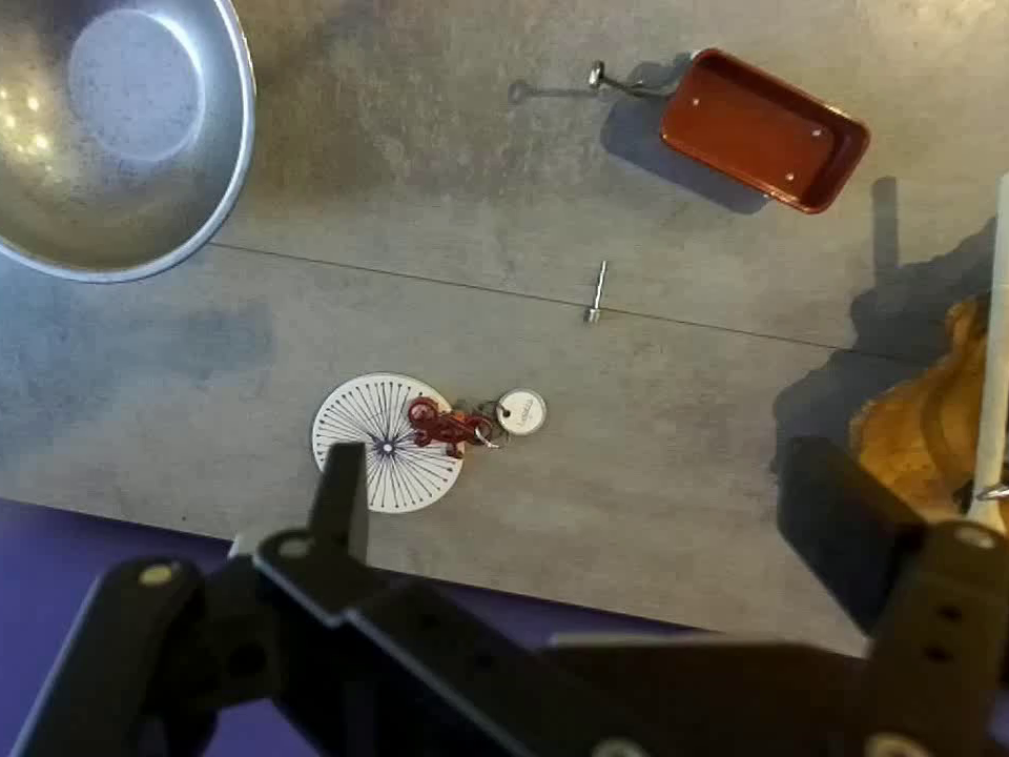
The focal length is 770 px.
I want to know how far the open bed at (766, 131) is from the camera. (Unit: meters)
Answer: 0.41 meters from the camera.
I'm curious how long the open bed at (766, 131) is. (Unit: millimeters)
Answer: I make the open bed at (766, 131) about 99 millimeters.
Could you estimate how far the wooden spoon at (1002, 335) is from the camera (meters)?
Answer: Its depth is about 0.38 meters.
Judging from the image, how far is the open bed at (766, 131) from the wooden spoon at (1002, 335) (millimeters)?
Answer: 154 millimeters or so.
